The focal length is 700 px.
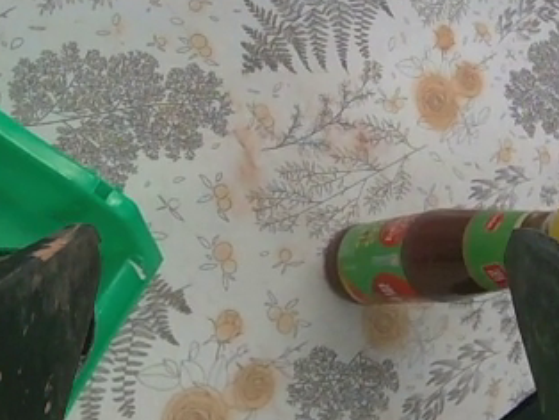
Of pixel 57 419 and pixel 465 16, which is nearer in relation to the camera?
pixel 57 419

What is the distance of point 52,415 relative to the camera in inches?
5.09

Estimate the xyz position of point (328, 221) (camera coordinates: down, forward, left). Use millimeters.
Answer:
(7, 466, -33)

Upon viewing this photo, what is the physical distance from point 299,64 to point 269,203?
3.92 inches

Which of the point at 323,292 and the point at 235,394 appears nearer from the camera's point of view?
the point at 235,394

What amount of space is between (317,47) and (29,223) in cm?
22.8

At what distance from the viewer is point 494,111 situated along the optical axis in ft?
1.83

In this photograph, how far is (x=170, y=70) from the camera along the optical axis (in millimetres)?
424

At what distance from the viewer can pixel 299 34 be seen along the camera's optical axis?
47.4 cm

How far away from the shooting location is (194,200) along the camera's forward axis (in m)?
0.42

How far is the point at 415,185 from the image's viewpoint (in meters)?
0.51

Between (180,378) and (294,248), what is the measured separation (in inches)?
4.20

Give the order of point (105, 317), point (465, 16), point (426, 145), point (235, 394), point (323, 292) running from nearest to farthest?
1. point (105, 317)
2. point (235, 394)
3. point (323, 292)
4. point (426, 145)
5. point (465, 16)

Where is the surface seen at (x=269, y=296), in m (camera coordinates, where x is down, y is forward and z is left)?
(0.053, 0.438, 0.006)

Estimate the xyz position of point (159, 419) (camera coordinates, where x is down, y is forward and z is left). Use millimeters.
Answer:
(115, 397, 66)

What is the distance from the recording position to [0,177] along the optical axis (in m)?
0.33

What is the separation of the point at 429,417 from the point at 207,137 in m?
0.24

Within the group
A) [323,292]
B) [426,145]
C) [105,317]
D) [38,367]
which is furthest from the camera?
[426,145]

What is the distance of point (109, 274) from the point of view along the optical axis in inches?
13.87

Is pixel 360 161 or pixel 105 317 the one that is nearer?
pixel 105 317

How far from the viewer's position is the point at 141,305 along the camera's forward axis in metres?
0.40

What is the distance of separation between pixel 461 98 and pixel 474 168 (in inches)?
2.19

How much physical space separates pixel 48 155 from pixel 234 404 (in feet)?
0.63
